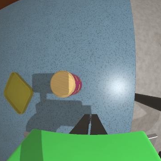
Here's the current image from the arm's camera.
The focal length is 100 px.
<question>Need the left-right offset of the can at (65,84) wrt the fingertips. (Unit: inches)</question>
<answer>Left by 2.9 in</answer>
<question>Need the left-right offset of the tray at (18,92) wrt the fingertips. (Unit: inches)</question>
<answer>Left by 14.0 in</answer>
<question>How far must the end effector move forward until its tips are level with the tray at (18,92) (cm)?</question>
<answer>About 22.1 cm</answer>
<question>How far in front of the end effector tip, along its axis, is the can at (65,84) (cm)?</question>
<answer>About 11.9 cm</answer>
